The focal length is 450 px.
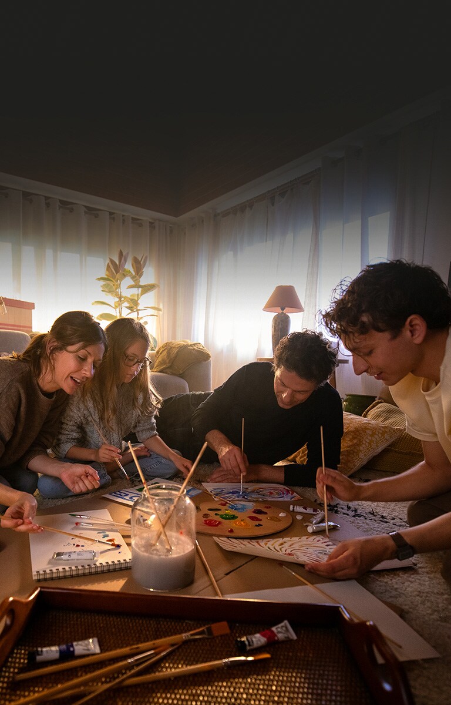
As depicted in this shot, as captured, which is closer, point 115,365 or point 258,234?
point 115,365

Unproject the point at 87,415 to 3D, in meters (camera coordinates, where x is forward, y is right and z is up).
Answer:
(1.86, -0.57, -0.26)

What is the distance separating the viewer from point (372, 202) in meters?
3.45

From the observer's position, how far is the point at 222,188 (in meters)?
4.84

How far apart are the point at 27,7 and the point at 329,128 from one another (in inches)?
103

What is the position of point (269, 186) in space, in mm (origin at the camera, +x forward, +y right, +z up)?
(4516, 440, 1669)

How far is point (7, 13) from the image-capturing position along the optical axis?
3648mm

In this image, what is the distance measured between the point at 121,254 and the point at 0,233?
1662 mm

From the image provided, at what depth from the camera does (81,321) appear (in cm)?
152

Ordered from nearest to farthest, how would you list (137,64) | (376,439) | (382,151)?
1. (376,439)
2. (382,151)
3. (137,64)

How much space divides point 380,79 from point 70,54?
9.37 feet

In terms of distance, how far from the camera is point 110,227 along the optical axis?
540 cm

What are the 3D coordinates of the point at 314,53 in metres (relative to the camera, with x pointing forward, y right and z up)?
(3.56, 0.71, 2.37)

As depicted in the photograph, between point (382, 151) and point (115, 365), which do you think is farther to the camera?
point (382, 151)

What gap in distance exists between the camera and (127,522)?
3.50ft

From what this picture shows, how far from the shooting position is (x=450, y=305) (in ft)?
3.60

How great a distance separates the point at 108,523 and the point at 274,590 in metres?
0.43

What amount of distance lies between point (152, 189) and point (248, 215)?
1401 mm

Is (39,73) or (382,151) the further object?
(39,73)

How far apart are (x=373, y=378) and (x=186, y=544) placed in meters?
2.78

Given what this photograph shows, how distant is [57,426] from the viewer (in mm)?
1766

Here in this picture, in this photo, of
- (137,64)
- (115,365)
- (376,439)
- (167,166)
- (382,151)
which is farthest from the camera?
(167,166)

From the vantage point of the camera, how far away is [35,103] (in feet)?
15.1
